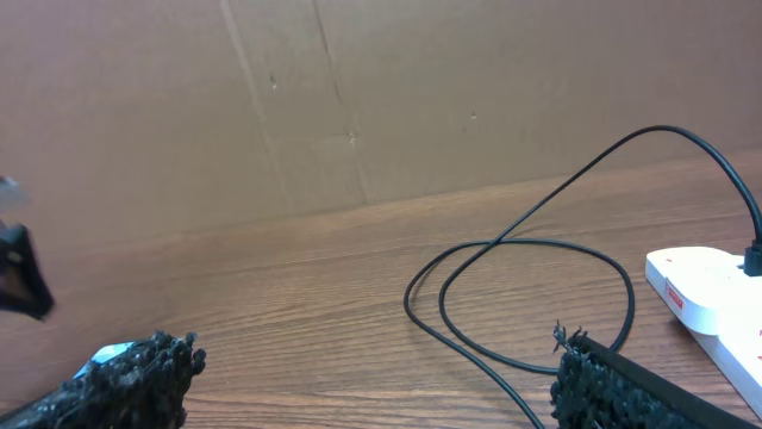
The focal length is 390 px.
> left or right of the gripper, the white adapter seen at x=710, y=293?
Right.
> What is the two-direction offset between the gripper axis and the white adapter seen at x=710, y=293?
23.7 centimetres to the right, 9.5 centimetres down.
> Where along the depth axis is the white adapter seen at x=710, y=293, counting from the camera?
27.4 centimetres.
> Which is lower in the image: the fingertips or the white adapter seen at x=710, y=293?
The fingertips.
